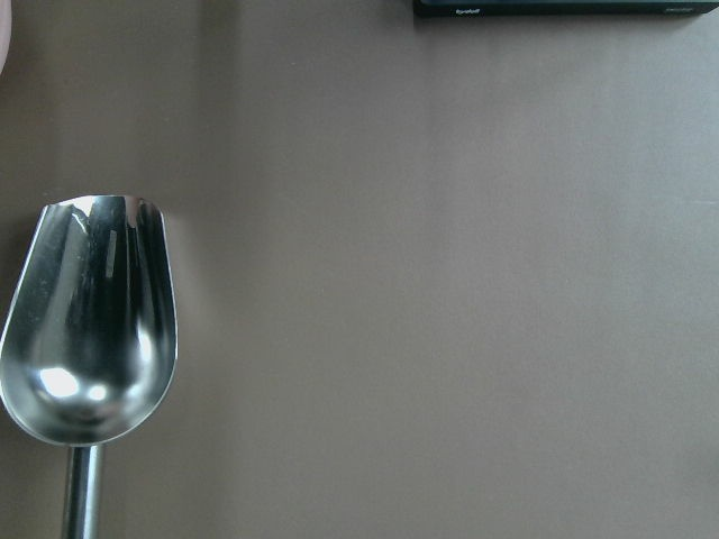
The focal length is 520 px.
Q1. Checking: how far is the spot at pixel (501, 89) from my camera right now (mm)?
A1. Depth: 348 mm.

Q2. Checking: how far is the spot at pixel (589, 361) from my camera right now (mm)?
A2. Depth: 353 mm.

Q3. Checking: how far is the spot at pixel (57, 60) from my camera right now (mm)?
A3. Depth: 324 mm.

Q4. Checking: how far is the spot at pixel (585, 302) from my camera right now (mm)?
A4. Depth: 353 mm.

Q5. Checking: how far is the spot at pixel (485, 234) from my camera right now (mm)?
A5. Depth: 347 mm.

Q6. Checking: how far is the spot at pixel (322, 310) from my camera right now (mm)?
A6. Depth: 338 mm.

